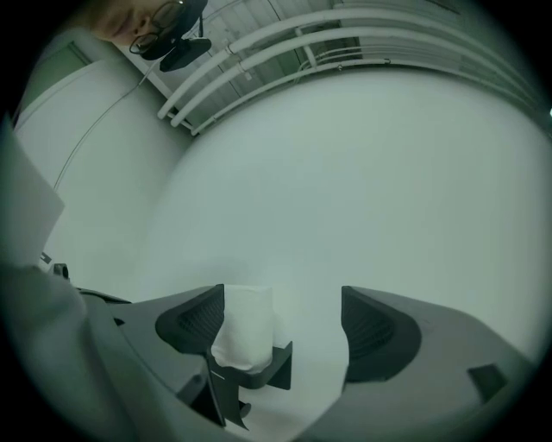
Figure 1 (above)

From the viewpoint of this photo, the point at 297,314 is 7.1 inches away.
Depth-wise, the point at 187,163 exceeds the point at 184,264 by 20.2 inches.
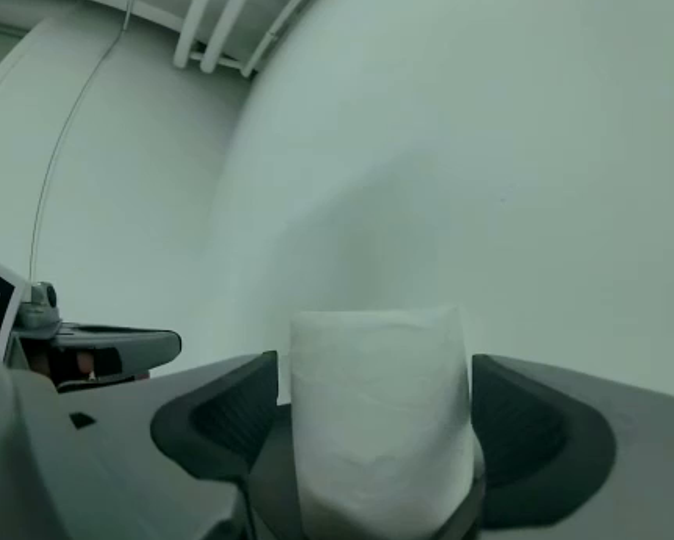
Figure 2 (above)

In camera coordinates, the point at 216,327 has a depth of 24.4 inches.
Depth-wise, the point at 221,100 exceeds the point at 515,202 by 46.8 inches.
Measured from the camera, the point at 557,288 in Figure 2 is 3.4 inches away.
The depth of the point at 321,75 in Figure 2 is 13.8 inches.
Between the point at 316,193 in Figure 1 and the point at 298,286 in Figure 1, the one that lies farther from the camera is the point at 316,193 in Figure 1.
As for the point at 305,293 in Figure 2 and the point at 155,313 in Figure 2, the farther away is the point at 155,313 in Figure 2.
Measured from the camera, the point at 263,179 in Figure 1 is 13.5 inches away.
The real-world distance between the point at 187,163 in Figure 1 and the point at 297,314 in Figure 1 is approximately 46.1 inches.
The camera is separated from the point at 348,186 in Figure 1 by 9.1 inches.
